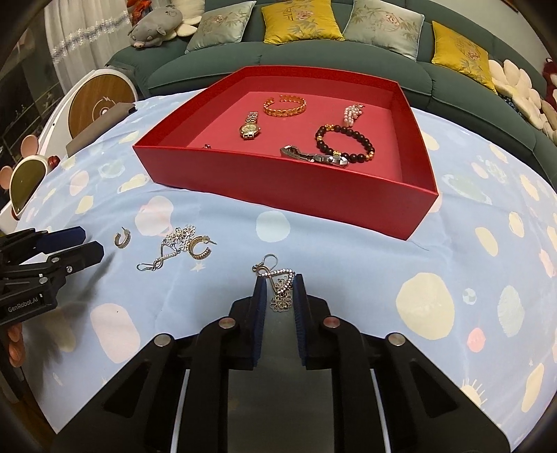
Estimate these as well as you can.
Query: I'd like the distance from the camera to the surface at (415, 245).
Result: 13.0 cm
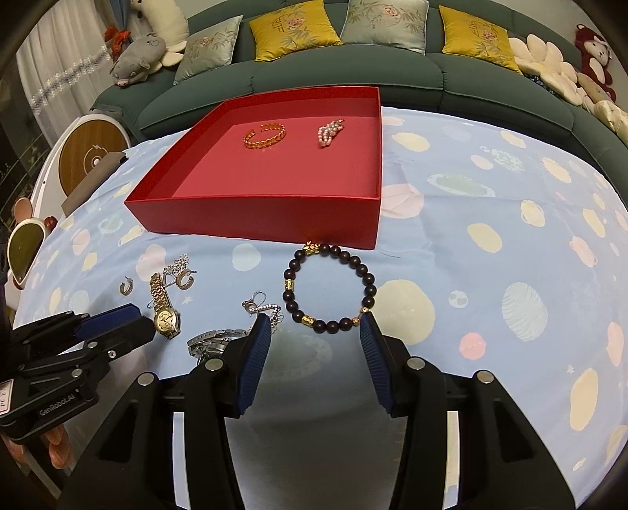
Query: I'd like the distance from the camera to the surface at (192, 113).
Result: 80.1 cm
